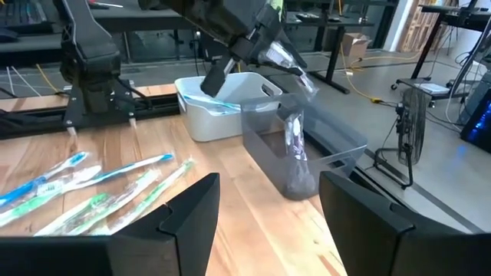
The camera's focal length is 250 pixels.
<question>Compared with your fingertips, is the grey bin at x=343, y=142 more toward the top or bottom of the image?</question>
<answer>Top.</answer>
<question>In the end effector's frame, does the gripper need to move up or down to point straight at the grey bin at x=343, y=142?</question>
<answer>Down.</answer>
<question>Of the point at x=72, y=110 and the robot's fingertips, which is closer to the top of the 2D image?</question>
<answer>The point at x=72, y=110.</answer>
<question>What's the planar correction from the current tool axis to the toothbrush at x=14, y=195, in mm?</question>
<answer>Left 321 mm and down 129 mm.</answer>
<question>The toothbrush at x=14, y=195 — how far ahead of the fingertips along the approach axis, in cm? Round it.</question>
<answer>18 cm.</answer>
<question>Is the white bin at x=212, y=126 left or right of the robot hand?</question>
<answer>Left.</answer>
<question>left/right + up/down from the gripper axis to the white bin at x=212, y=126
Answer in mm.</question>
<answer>Left 82 mm and down 86 mm.</answer>
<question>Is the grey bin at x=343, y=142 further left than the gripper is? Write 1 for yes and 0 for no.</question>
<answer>0</answer>
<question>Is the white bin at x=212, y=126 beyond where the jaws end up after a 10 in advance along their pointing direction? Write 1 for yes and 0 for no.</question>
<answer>1</answer>
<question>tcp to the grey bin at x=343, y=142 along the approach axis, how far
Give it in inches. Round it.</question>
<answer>12 in.</answer>
